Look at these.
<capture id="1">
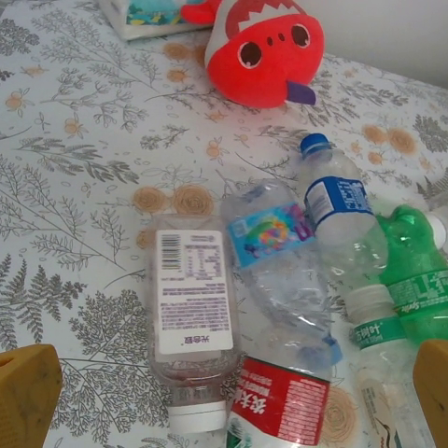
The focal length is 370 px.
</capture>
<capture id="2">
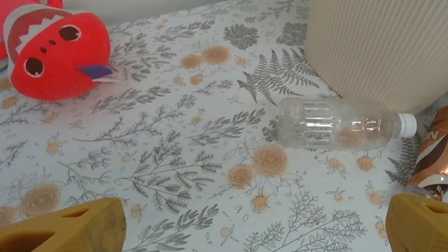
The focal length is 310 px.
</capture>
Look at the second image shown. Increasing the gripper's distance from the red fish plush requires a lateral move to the right.
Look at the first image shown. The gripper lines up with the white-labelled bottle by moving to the left.
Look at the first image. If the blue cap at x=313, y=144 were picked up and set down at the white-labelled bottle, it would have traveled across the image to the left.
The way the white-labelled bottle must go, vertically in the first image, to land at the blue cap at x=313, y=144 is up.
